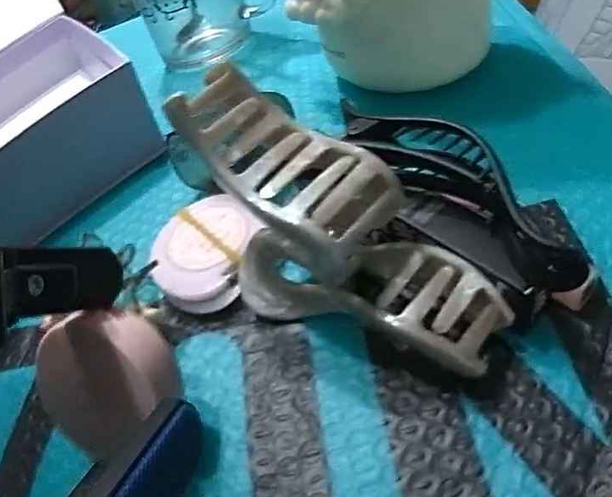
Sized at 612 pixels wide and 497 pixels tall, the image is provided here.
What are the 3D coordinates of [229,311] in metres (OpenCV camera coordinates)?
(-0.029, 0.024, 0.196)

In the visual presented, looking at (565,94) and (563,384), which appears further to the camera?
(565,94)

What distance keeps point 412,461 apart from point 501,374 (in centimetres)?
3.9

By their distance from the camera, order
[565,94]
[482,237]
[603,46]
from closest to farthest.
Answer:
[482,237] < [565,94] < [603,46]

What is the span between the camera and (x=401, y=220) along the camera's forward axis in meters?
0.17

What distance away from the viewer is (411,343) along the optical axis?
0.15m

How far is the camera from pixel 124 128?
26.6 cm

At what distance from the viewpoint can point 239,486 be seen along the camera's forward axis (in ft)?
0.48

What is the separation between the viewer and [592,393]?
5.27 inches

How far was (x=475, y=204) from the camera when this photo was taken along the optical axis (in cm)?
15.7

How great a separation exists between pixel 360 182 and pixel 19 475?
0.17 metres

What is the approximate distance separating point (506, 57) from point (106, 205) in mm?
238

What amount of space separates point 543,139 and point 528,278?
0.10 metres

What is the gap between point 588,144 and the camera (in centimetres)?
20.5

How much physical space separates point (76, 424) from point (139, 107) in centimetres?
17.2

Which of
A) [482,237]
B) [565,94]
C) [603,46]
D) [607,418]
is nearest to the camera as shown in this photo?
[607,418]

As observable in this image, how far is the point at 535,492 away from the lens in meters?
0.12

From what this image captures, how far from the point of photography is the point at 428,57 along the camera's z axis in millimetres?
237

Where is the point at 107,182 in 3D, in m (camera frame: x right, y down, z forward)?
(-0.111, -0.035, 0.274)

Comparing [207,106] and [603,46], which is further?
[603,46]

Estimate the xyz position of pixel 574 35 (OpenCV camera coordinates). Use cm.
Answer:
(23.1, -19.4, 39.1)

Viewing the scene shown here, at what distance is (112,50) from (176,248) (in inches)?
5.94
